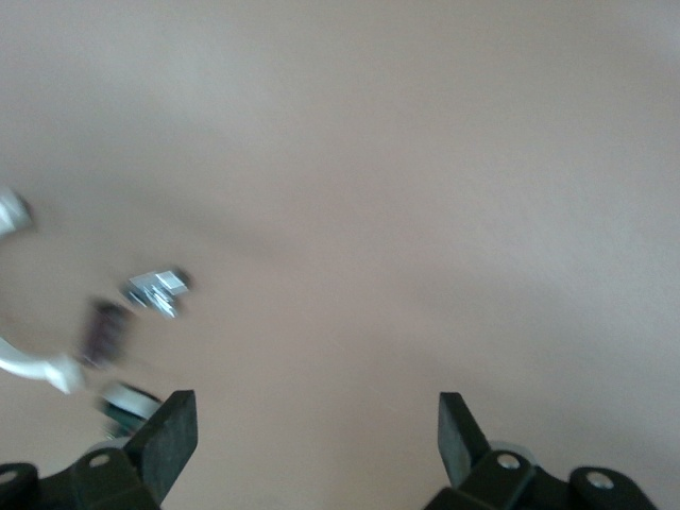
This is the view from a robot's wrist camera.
How much distance separates the camera from the small metal fitting near <156, 292>?
Around 394 mm

how far the small metal fitting near <156, 292> from the spot at pixel <185, 112>
Around 173 mm

Give me the range from the camera to the spot at pixel <70, 163>.
Around 397 mm

